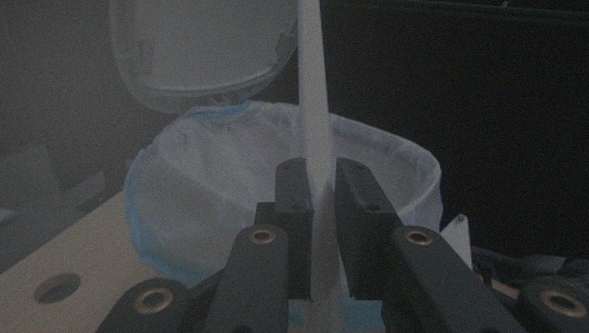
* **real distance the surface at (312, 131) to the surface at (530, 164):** 1.276 m
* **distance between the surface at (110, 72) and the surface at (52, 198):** 0.823 m
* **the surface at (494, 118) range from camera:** 1.089 m
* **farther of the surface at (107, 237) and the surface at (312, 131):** The surface at (107, 237)
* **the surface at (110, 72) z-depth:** 1.345 m
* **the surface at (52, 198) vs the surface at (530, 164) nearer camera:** The surface at (530, 164)
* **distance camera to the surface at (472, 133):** 1.131 m
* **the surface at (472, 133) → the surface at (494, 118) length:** 0.082 m
